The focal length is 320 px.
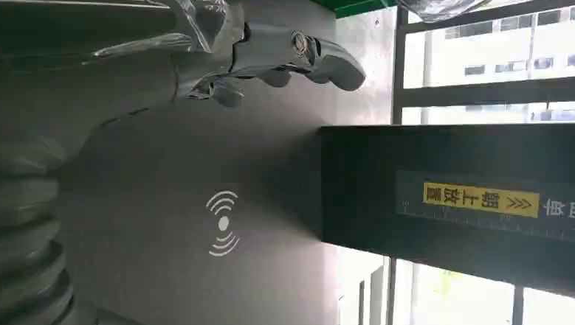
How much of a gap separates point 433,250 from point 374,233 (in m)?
0.056

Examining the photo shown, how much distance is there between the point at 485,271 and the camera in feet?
0.845

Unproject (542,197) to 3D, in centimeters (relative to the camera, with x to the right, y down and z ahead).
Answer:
(18.8, 2.6, 23.2)

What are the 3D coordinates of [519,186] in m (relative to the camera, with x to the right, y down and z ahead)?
(0.177, 0.019, 0.240)

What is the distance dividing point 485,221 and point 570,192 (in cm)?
5.8

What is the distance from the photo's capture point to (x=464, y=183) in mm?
263

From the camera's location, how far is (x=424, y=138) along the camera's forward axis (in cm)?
28.1

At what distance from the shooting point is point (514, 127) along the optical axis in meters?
0.240

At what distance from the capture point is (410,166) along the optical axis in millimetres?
290

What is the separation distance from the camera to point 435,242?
11.01 inches

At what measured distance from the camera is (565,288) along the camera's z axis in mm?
229

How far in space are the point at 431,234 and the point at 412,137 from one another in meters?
0.089

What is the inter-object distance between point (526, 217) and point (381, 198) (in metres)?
0.115

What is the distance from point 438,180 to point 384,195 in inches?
2.03

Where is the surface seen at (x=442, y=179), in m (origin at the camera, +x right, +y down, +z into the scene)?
(0.134, 0.015, 0.273)

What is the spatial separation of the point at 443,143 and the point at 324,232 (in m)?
0.162

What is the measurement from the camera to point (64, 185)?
136 millimetres

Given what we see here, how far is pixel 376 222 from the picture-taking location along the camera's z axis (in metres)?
0.315
